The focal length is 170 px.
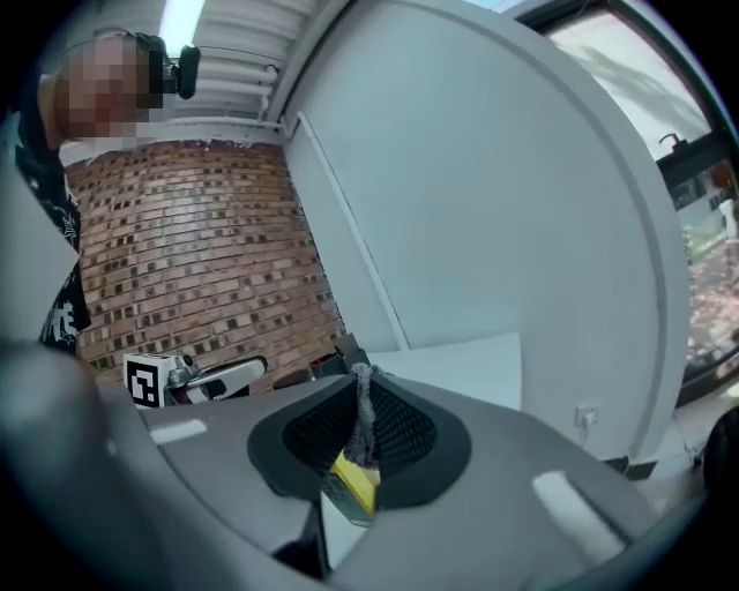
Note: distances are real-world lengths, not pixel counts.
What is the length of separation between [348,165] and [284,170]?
0.691m

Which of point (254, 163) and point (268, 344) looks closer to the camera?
point (268, 344)

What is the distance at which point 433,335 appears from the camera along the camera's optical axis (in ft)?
1.968

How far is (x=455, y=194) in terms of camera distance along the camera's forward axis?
0.434 metres

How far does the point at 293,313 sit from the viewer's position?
84.3 cm

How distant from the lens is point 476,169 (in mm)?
369

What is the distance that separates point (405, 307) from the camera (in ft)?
2.185

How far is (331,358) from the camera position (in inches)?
20.90

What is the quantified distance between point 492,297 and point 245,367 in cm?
56.4

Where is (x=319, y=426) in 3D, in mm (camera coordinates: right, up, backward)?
(-23, -64, -67)

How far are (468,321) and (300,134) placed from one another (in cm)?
143.5

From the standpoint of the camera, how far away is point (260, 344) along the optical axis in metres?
0.698

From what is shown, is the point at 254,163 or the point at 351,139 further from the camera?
the point at 254,163

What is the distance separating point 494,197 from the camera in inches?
14.28

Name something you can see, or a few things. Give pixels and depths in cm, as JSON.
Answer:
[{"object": "cloth", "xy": [360, 414], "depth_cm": 9.4}]

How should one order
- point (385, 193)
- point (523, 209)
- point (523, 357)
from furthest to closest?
point (385, 193) > point (523, 357) > point (523, 209)

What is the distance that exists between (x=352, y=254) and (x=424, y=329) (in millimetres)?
461

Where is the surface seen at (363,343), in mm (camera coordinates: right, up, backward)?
(-28, -289, -913)
